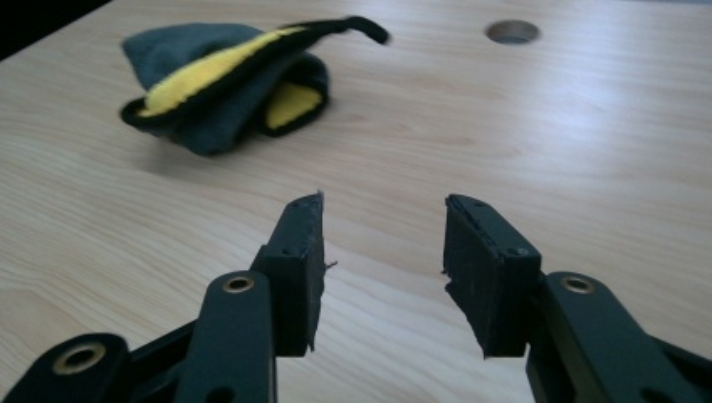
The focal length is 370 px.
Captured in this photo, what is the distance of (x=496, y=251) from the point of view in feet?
0.24

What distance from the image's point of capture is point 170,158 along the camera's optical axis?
28.9 centimetres

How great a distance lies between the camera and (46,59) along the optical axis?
432 millimetres

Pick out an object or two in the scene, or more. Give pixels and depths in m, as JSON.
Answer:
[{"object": "cloth", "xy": [227, 83], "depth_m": 0.242}]

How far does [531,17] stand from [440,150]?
212mm

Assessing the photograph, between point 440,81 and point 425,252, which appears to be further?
point 440,81

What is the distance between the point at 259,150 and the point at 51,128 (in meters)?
0.22

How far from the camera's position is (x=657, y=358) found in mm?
53

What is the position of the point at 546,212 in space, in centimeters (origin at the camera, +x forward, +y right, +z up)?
(21.6, 11.4, -0.7)

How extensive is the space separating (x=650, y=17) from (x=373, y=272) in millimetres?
358

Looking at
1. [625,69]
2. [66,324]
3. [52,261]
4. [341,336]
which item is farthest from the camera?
[625,69]

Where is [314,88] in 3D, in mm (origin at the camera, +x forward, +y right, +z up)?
(294, -33, 91)

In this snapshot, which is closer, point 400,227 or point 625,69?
point 400,227

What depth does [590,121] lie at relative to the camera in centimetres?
25.8

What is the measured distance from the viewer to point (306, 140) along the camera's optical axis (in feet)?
0.93

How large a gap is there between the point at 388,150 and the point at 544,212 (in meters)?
0.11

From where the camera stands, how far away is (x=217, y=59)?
247 millimetres

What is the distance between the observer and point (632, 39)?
31.5 centimetres
